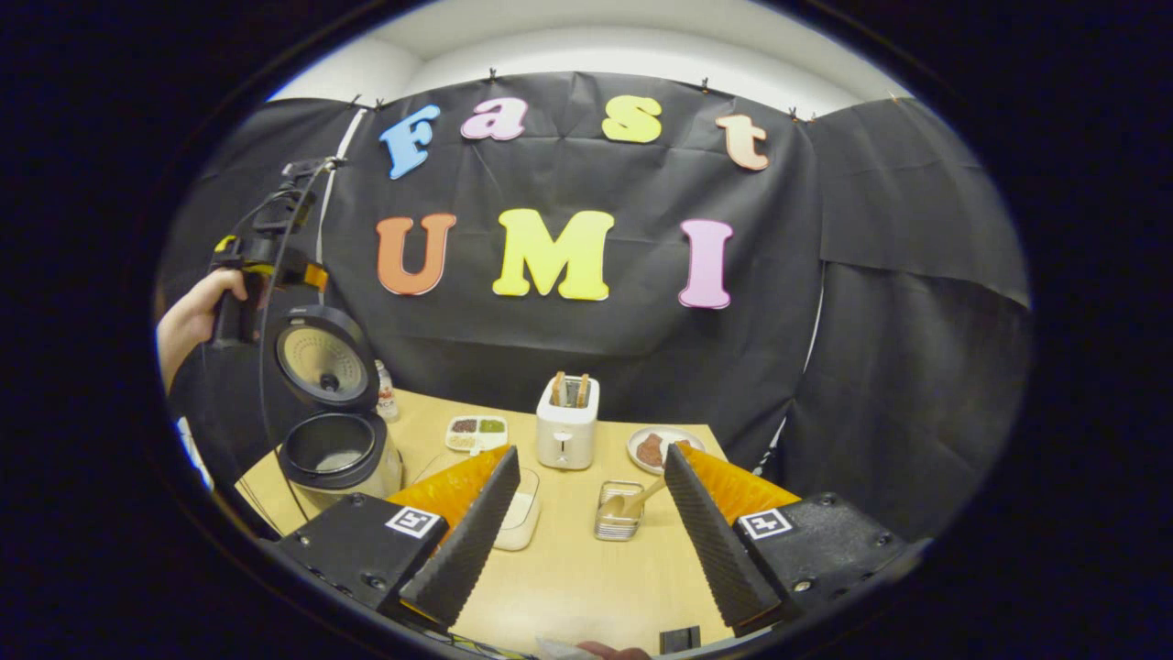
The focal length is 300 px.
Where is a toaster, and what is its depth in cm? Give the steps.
Position in the image: (567, 422)
Edge pixels: (537, 418), (595, 424)
Size in pixels = sqrt((595 - 537)^2 + (424 - 418)^2) = 58 px
Physical size: about 11.7 cm
Depth = focal length * physical size / size in pixels = 300 * 11.7 / 58 = 60.5 cm
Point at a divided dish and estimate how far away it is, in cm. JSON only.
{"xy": [476, 430], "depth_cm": 70.8}
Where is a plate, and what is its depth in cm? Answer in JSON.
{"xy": [668, 437], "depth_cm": 73.2}
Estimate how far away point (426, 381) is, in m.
0.917
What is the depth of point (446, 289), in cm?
85.1
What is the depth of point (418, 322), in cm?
86.8
